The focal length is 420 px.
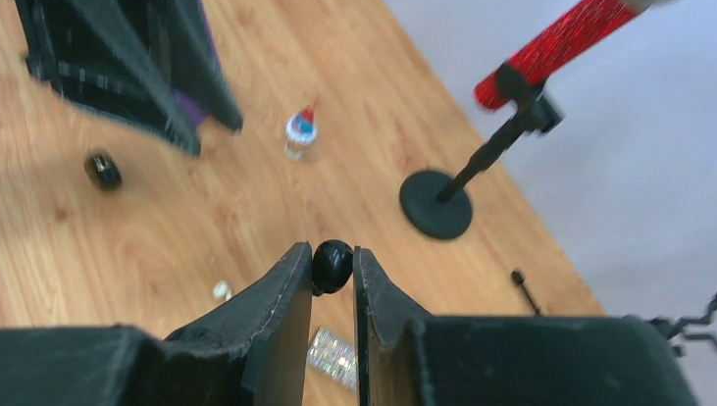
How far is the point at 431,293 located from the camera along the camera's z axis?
0.54 metres

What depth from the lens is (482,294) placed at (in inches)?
22.10

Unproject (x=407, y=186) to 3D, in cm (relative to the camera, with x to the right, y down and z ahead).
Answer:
(6.8, -2.2, 58.8)

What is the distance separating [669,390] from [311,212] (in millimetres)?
508

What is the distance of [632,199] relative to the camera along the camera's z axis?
53.9cm

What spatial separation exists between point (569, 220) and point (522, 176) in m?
0.10

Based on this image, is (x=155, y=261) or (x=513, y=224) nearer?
(x=155, y=261)

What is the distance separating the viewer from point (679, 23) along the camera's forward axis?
1.459 ft

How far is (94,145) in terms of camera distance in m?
0.48

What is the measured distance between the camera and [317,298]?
0.48 metres

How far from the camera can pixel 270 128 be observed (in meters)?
0.57

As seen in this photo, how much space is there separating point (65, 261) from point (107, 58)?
0.29 m

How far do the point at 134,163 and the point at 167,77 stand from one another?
281 millimetres

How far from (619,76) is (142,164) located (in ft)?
1.89

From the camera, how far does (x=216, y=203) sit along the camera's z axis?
19.57 inches

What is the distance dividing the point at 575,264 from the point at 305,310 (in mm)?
615

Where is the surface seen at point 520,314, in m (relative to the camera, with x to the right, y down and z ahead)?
(0.217, 0.149, 0.567)

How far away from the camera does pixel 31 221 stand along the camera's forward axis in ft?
1.38

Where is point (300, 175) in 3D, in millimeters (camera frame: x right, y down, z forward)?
(-76, -37, 554)

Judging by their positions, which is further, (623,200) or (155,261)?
(623,200)

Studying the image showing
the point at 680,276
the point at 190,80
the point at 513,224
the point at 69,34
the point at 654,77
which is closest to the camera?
the point at 69,34

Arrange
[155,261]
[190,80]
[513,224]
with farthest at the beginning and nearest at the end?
[513,224] → [155,261] → [190,80]
